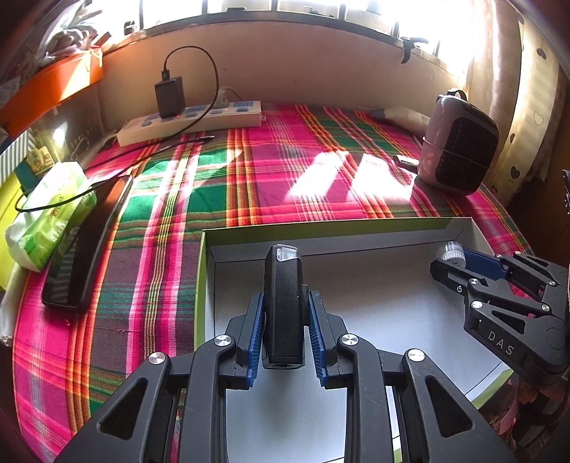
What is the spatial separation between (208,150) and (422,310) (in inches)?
11.27

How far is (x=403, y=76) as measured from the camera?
0.353m

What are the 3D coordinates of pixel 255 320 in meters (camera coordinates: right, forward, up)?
(-0.013, 0.091, -0.034)

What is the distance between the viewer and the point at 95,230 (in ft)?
0.498

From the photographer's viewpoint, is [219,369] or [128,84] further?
[128,84]

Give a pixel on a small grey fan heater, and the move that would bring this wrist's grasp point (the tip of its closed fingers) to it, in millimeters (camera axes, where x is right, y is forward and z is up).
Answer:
[458, 146], offset (211, 55, 151)

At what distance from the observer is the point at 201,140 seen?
271mm

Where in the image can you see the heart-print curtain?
(527, 107)

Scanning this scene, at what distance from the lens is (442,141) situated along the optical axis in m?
0.191

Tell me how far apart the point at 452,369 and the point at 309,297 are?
5.08 inches

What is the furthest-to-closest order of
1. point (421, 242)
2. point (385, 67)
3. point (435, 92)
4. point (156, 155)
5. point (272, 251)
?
point (435, 92) > point (385, 67) > point (156, 155) > point (421, 242) > point (272, 251)

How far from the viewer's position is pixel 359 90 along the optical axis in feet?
1.275

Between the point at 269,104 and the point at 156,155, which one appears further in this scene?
the point at 269,104

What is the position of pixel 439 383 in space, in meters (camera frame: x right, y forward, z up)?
(0.050, 0.046, -0.046)

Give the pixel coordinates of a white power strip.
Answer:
[186, 120]

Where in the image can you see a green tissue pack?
(50,210)

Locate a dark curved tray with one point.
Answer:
(86, 246)

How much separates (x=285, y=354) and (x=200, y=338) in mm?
40

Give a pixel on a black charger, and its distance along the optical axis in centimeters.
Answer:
(169, 96), 25.4 centimeters

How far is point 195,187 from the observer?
0.667 feet

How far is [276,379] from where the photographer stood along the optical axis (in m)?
0.106

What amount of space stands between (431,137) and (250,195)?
228 mm

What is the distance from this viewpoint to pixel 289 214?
0.187 metres
